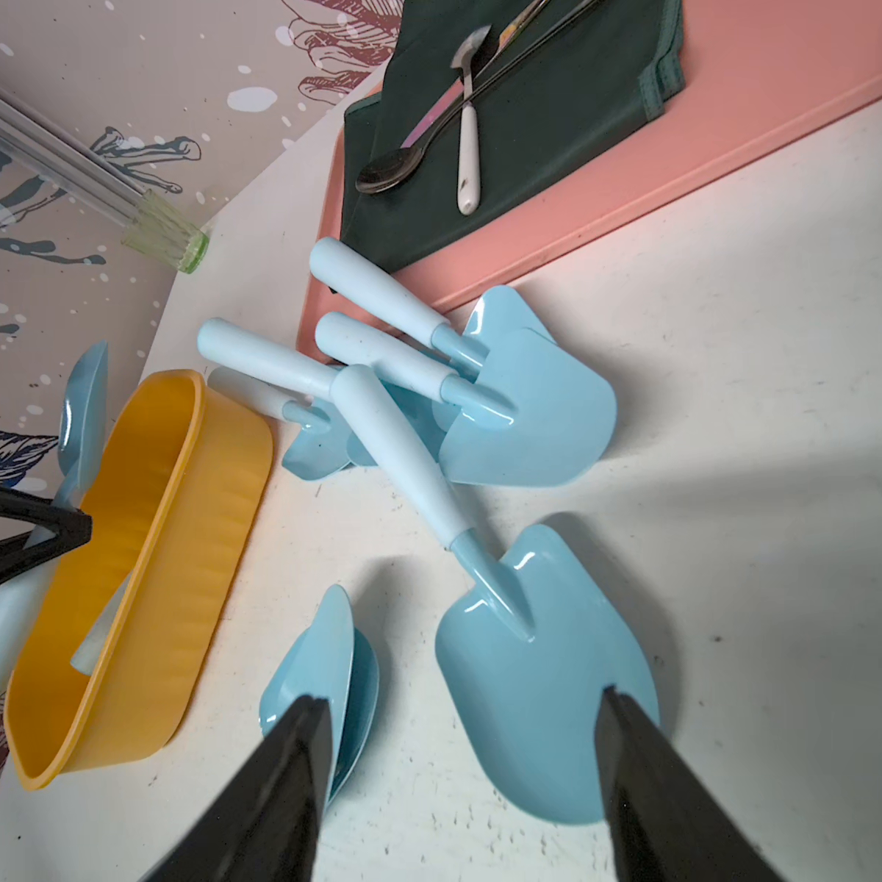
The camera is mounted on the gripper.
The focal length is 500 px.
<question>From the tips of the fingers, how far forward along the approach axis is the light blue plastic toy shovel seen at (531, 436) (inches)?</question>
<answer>4.9 inches</answer>
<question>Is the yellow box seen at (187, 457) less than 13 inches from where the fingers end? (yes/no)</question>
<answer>yes</answer>
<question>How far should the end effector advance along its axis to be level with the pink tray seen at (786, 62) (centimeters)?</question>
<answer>18.7 centimeters</answer>
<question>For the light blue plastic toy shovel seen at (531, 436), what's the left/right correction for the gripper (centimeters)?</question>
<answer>3.0 centimeters right</answer>
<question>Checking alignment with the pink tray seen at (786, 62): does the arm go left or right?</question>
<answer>right</answer>
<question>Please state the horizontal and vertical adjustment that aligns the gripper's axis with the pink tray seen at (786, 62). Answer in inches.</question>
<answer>5.3 inches right, 4.9 inches up</answer>
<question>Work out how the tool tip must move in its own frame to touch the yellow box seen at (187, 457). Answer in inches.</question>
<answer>6.6 inches left, 2.3 inches down, 7.9 inches forward</answer>
